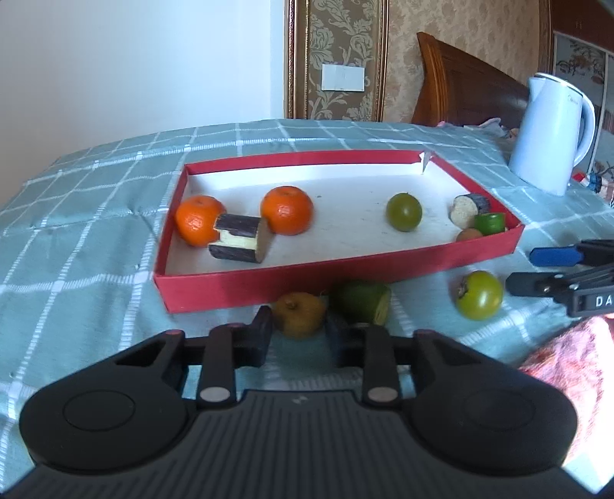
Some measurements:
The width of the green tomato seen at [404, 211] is 35 mm.
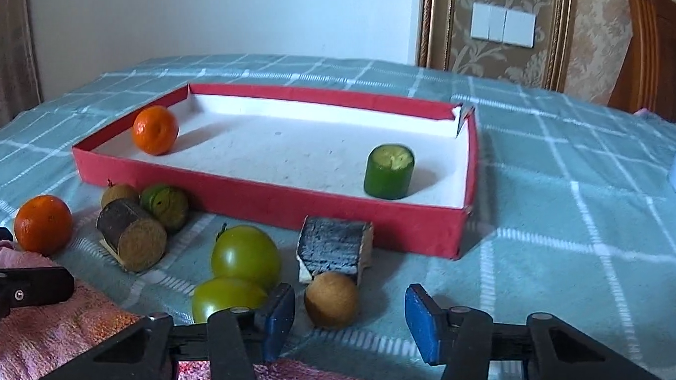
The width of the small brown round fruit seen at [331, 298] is 24 mm.
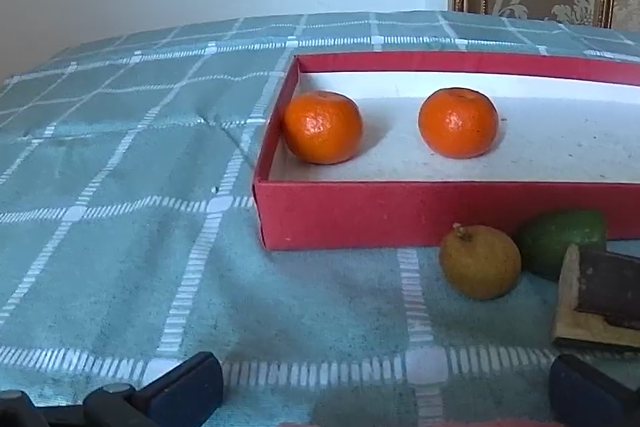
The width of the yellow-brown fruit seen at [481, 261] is 31 mm.
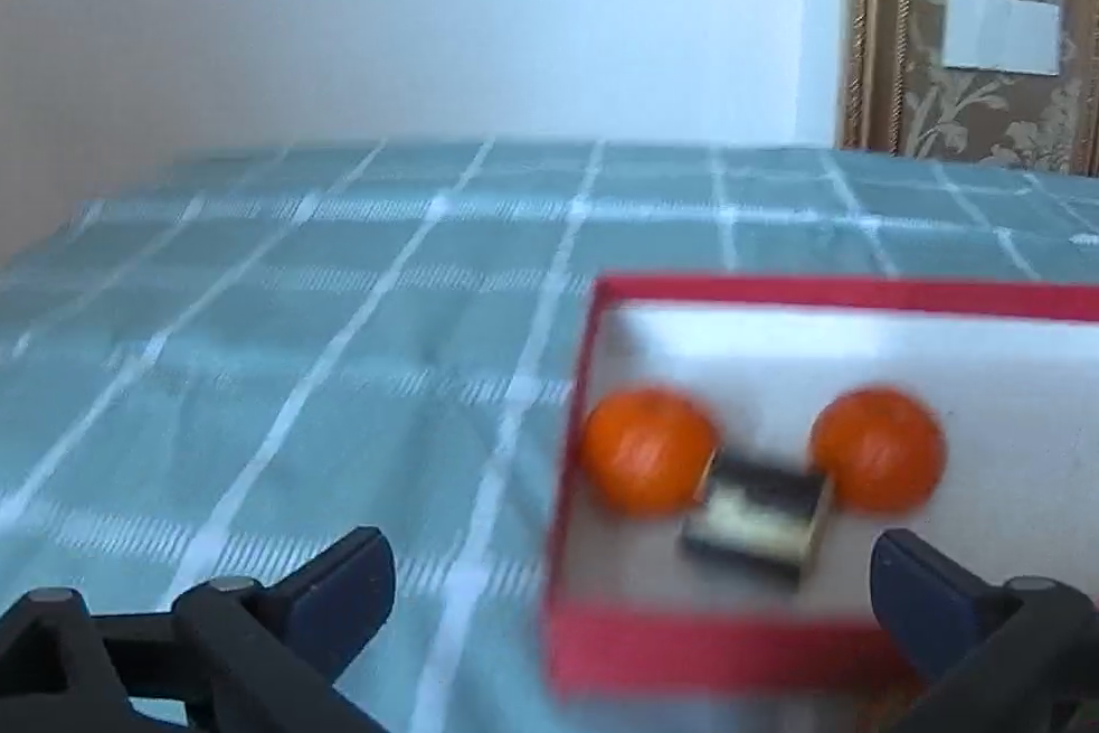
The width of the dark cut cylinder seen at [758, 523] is 34 mm.
